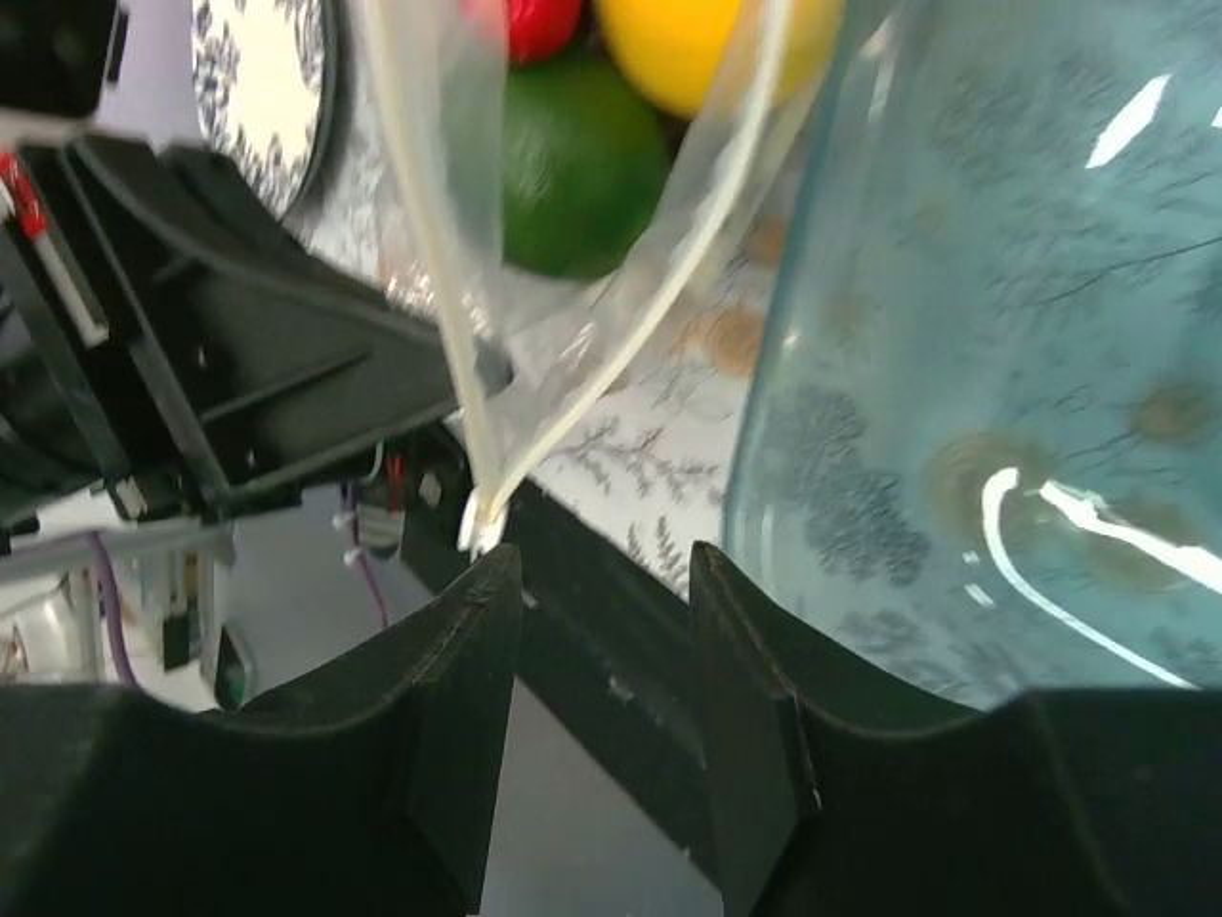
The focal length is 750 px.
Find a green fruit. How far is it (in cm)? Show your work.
Position in the image: (583, 153)
Endpoints: (586, 54), (586, 277)
Apparent size = 277 − 54 = 223 px
Real size ≈ 5.4 cm
Distance from the camera = focal length × real size / apparent size = 750 × 5.4 / 223 = 18.2 cm
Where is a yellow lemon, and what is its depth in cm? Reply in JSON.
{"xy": [669, 42], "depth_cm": 17.5}
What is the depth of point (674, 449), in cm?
32.3
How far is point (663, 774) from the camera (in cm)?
36.4
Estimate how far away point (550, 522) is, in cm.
39.2
